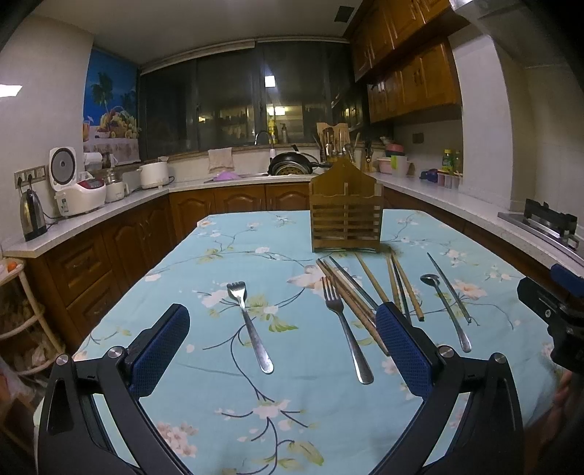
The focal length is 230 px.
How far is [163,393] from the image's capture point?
155 mm

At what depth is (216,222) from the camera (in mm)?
693

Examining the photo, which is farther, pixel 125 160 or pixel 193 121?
pixel 193 121

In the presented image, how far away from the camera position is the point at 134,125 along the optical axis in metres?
1.78

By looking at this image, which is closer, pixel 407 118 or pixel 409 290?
pixel 409 290

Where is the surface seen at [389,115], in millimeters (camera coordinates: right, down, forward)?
(860, -980, 1427)

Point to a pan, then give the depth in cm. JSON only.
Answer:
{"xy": [292, 164], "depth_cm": 149.1}

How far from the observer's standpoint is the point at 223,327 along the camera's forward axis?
9.97 inches

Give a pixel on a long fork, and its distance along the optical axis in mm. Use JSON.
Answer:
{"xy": [349, 335], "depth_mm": 231}

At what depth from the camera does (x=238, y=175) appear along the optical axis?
69.25 inches

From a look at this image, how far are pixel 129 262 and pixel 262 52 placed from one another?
2209 millimetres

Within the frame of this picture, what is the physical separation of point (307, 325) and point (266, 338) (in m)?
0.05

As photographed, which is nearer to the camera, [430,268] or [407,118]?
[430,268]

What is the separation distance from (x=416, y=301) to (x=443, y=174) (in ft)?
3.75

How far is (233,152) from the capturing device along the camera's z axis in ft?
6.18

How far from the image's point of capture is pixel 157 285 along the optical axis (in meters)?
0.34

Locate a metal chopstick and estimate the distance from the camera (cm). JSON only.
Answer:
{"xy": [451, 289], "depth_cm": 27.5}

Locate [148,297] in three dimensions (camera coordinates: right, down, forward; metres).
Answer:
(-0.210, 0.092, 0.305)

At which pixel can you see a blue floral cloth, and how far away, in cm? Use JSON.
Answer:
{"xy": [219, 256], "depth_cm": 45.3}

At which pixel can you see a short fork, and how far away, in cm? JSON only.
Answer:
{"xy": [248, 322], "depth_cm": 26.4}

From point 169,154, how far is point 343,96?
186.4 centimetres

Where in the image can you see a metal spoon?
(463, 339)

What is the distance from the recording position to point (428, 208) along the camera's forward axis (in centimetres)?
76.4
